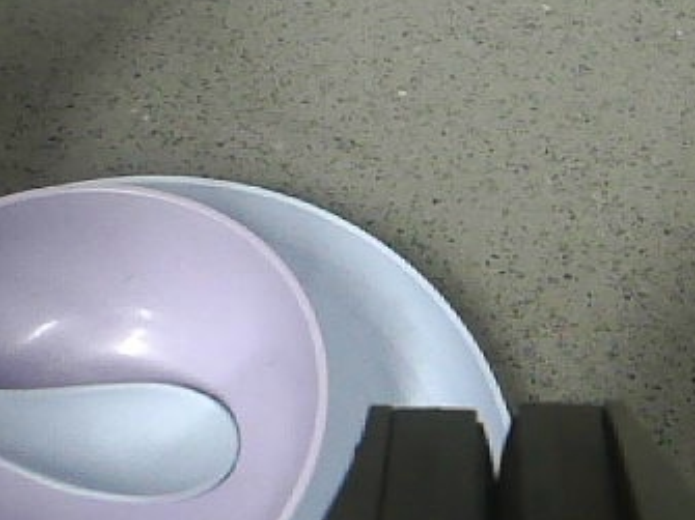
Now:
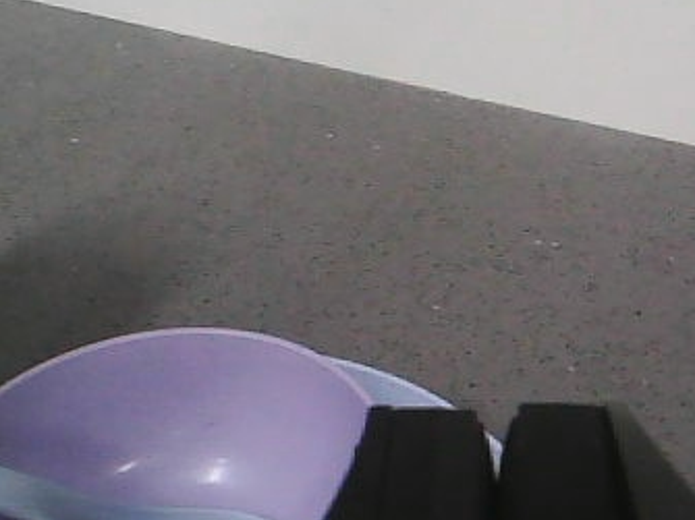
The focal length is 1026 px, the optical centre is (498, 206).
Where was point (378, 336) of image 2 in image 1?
[333, 132]
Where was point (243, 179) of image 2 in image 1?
out of view
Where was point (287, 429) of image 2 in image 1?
[216, 297]
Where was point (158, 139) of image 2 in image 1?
out of view
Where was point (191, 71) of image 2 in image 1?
out of view
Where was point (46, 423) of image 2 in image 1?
out of view
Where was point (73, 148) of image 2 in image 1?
out of view
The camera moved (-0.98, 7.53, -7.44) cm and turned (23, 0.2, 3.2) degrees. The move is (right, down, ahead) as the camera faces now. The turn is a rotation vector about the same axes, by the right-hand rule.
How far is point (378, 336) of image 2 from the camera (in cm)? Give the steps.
Match in image 1: (333, 132)
Lens distortion: small
Without the rotation = (333, 132) rotated by (-23, -0.2, -3.2) degrees = (328, 567)
Parallax in y = 567 − 336 = 231 px
Pixels from centre = 567 − 206 = 361 px
Depth = (focal length × move down − pixels from centre × move ahead) ÷ parallax = (1026 × 7.53 − 361 × (-7.44)) ÷ 231 = (7725.78 − (-2685.84)) ÷ 231 = 10411.62 ÷ 231 = 45.1 cm
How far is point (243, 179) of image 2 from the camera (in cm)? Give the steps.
Match in image 1: out of view, so can't triangulate
Depth ≈ 55.3 cm
